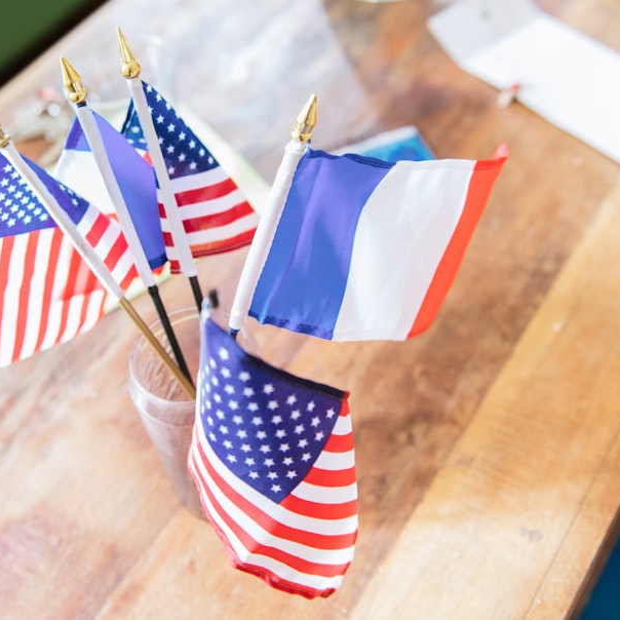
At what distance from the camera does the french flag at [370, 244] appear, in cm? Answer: approx. 60.5 centimetres
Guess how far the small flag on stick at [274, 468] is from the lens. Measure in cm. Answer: approx. 56.5 centimetres
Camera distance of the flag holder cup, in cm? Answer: approx. 66.0 centimetres
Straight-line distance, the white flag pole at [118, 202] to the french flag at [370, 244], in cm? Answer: approx. 13.1 centimetres
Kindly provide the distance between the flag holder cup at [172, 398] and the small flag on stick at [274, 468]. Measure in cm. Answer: approx. 11.0 centimetres
